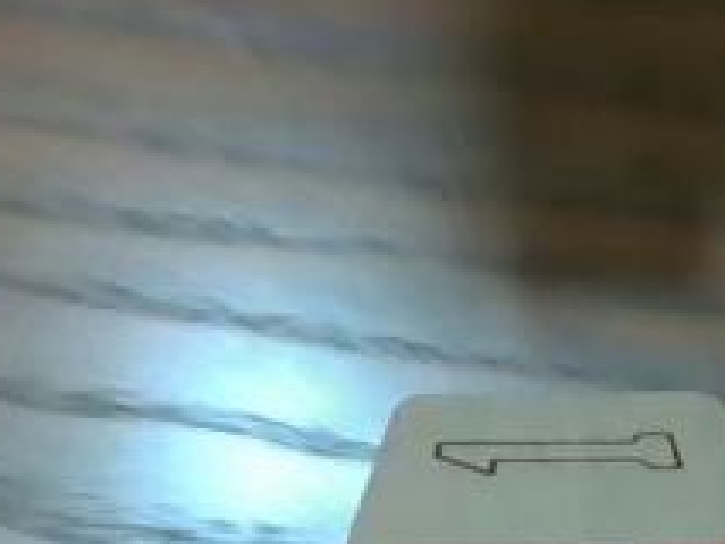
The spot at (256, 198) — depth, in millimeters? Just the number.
130
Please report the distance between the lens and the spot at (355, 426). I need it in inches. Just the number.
5.4
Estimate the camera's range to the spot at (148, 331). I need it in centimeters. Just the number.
13.8
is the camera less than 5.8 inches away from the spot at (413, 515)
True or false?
true
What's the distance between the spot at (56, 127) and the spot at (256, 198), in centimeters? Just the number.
2.4
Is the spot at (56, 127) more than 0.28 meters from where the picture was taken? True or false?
false
